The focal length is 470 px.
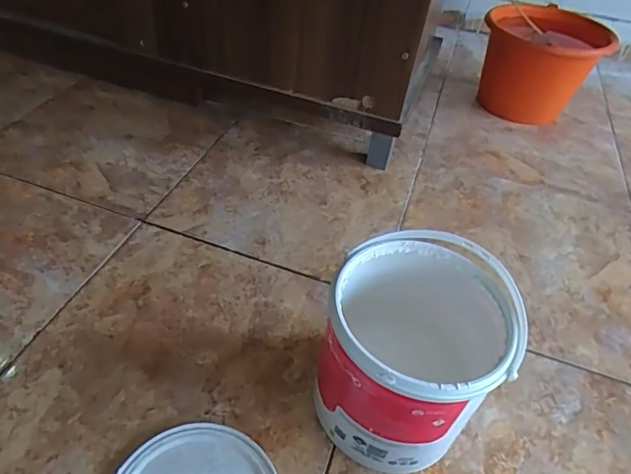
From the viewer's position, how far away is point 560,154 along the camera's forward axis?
1038mm

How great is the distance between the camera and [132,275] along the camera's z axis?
2.236 feet

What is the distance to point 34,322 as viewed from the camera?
612 mm

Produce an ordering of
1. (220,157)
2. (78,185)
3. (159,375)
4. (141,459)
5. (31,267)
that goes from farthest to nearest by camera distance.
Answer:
1. (220,157)
2. (78,185)
3. (31,267)
4. (159,375)
5. (141,459)

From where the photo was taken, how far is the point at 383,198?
0.878 m

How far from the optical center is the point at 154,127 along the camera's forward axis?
955 mm

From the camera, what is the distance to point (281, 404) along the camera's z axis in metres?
0.571

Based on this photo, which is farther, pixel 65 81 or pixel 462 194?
pixel 65 81

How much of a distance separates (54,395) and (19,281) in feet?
0.645

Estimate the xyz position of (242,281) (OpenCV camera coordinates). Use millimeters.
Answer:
(-109, 66, 697)

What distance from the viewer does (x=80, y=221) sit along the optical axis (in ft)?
2.438

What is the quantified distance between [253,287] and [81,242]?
0.926 ft

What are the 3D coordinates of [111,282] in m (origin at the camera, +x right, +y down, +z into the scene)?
(-0.296, 0.066, 0.668)

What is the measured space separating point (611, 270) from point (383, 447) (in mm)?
535

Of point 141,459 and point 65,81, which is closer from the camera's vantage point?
point 141,459

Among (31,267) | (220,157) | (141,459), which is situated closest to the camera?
(141,459)

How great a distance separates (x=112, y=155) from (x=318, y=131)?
42.6 cm

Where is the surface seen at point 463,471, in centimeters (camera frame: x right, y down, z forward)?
(16.3, 25.9, 54.2)

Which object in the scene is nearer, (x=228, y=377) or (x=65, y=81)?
(x=228, y=377)

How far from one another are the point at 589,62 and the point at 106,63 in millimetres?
1021

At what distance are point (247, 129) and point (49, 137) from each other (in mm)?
393

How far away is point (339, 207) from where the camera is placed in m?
0.844

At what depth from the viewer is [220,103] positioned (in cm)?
103.1
